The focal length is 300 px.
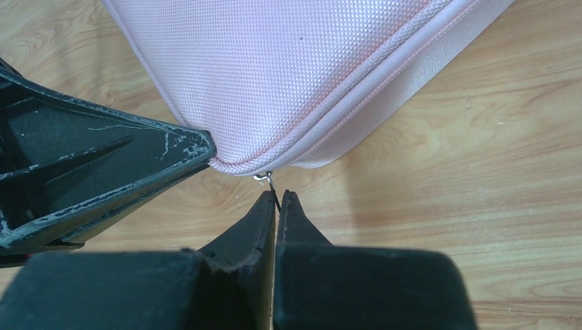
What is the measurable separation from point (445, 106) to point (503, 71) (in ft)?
0.12

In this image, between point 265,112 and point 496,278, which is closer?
point 265,112

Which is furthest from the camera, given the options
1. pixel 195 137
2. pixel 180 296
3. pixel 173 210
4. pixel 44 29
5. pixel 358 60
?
pixel 44 29

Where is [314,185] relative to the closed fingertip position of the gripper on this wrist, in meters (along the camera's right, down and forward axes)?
(0.026, -0.001, 0.068)

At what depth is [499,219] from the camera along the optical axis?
17.2cm

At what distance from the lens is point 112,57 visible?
1.016 feet

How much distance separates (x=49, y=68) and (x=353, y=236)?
1.323 feet

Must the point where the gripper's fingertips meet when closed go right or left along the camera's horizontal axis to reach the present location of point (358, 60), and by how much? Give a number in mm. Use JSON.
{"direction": "right", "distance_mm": 32}

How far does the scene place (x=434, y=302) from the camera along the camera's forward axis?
0.099 ft

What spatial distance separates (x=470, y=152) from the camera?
0.18 m

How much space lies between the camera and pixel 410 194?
7.55 inches

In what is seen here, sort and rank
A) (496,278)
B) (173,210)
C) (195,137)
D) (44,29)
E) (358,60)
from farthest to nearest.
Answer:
(44,29) > (173,210) > (496,278) > (195,137) > (358,60)

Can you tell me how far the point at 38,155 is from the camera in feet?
0.39

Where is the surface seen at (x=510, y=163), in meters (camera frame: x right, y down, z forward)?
(0.131, 0.000, 0.171)

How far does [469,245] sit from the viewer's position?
0.18m

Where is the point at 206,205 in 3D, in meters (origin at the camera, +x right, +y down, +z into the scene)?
(-0.071, 0.036, 0.256)

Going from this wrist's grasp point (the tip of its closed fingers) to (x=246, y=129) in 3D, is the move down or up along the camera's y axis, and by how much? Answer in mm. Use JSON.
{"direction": "up", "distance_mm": 32}

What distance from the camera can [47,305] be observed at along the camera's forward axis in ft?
0.10

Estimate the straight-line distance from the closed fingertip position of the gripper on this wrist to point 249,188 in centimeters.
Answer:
9.3

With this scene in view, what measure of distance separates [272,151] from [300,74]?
1.27 inches

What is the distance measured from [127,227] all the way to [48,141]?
19.6 centimetres

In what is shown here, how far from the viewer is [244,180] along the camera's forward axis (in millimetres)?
241

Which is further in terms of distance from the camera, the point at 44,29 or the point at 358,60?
the point at 44,29

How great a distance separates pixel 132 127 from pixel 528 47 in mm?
219

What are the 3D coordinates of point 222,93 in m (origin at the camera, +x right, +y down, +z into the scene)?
(-0.029, -0.031, 0.131)

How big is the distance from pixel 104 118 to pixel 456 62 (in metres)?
0.20
